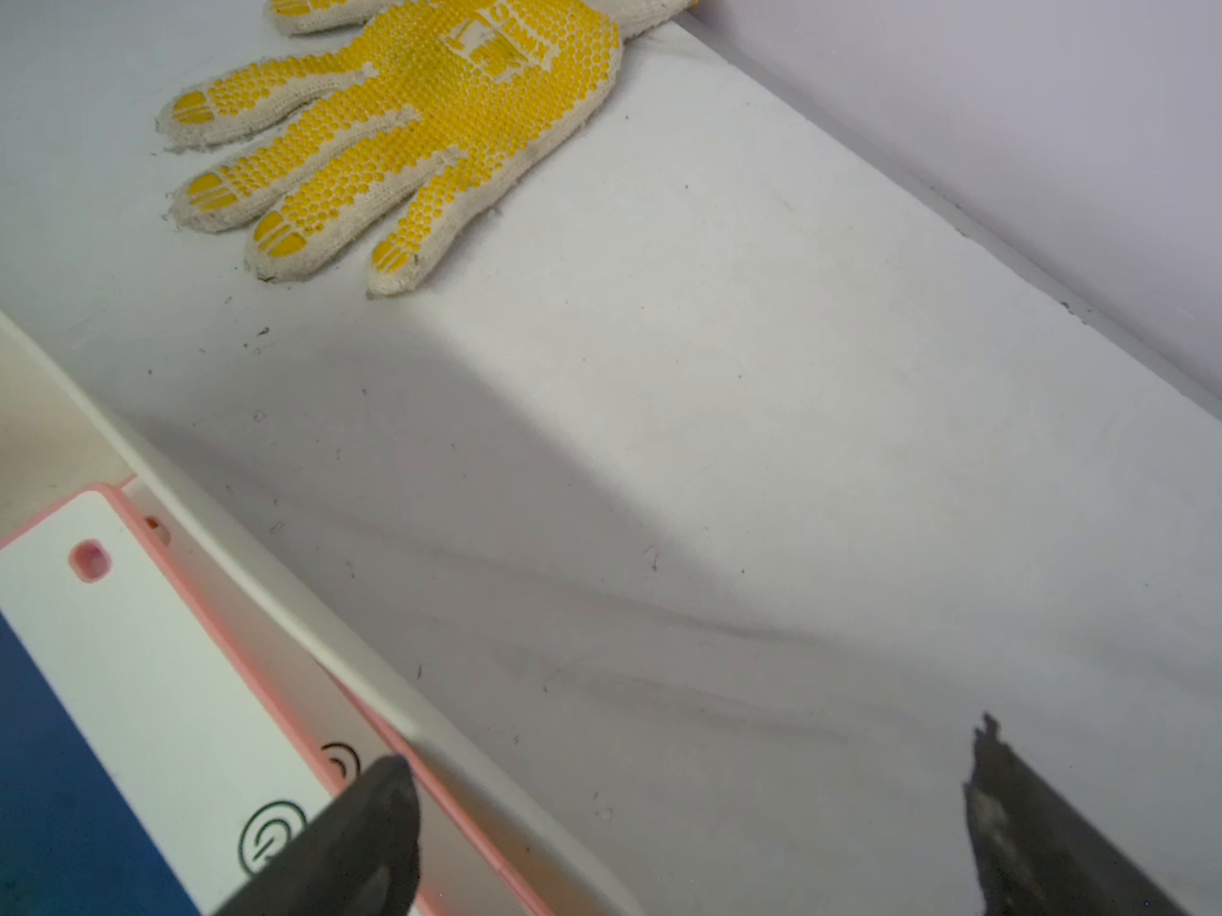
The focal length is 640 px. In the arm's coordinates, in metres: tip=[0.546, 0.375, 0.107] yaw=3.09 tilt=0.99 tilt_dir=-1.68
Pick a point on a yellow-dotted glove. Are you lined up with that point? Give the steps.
Yellow-dotted glove: at (479, 67)
Where the gripper would land if it went straight down: (657, 802)
Gap right in the image: about -0.085 m
Gap up in the image: about 0.249 m
Image right, in the arm's axes = (cos(yaw), sin(yaw)) = (cos(3.09), sin(3.09)) = (-0.999, 0.052)
Image up, in the arm's axes = (-sin(yaw), cos(yaw)) = (-0.052, -0.999)
Move = gap right * image right + gap up * image up = -0.085 * (-0.999, 0.052) + 0.249 * (-0.052, -0.999) = (0.072, -0.253) m
Goal = tip + move = (0.546, 0.375) + (0.072, -0.253) = (0.618, 0.122) m
Length of the move = sqrt(0.072^2 + (-0.253)^2) = 0.263 m
Lined up (within 0.02 m)? 0.263 >= 0.02, so no
